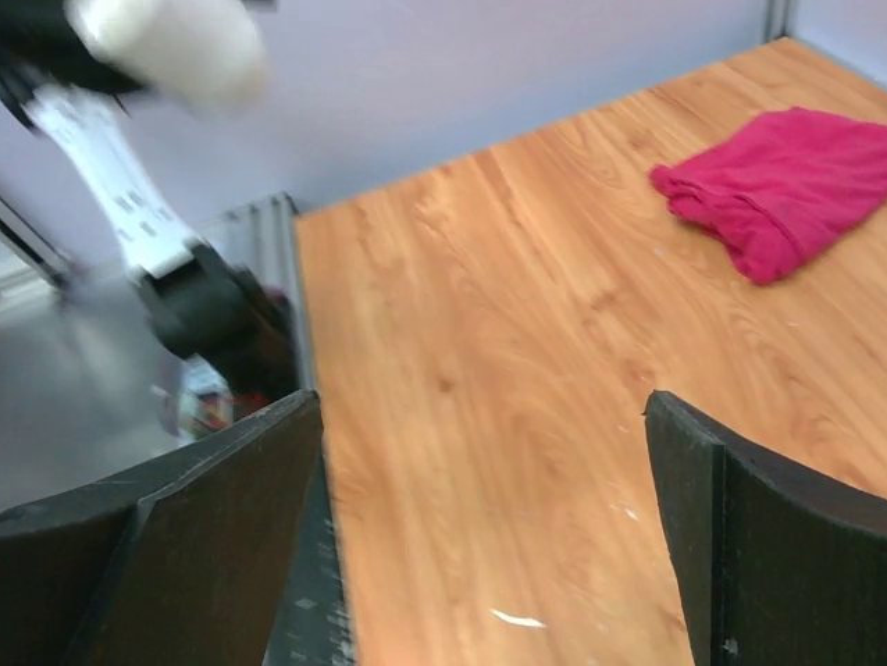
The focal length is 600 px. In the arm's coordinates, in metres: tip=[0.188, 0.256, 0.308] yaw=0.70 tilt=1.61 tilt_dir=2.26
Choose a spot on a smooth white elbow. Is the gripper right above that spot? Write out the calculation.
Smooth white elbow: at (184, 43)
Going straight down, the gripper lands: below the picture
Offset right in the picture ≈ -0.065 m
Offset up in the picture ≈ 0.070 m
Picture right, in the arm's axes = (cos(yaw), sin(yaw)) = (cos(0.70), sin(0.70)) = (0.765, 0.644)
Picture up, in the arm's axes = (-sin(yaw), cos(yaw)) = (-0.644, 0.765)
Move = offset right × picture right + offset up × picture up = -0.065 × (0.765, 0.644) + 0.070 × (-0.644, 0.765) = (-0.095, 0.012) m
Goal = tip + move = (0.188, 0.256) + (-0.095, 0.012) = (0.093, 0.268) m
Length of the move = √((-0.095)² + 0.012²) = 0.096 m
Lined up (within 0.02 m)? 0.096 ≥ 0.02, so no
